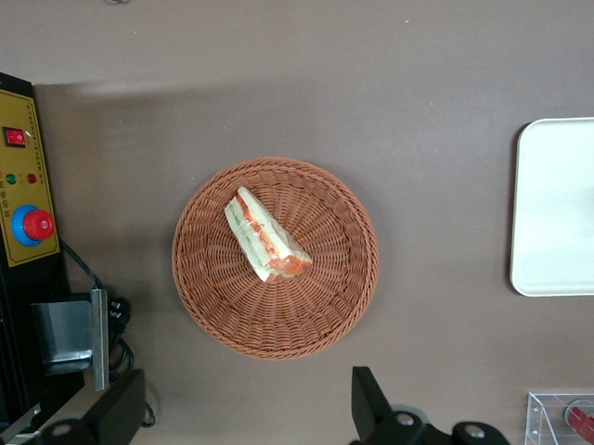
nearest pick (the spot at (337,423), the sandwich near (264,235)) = the sandwich near (264,235)
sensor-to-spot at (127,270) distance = 0.57 meters
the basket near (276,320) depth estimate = 0.56 meters
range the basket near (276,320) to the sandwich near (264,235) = 0.18 meters
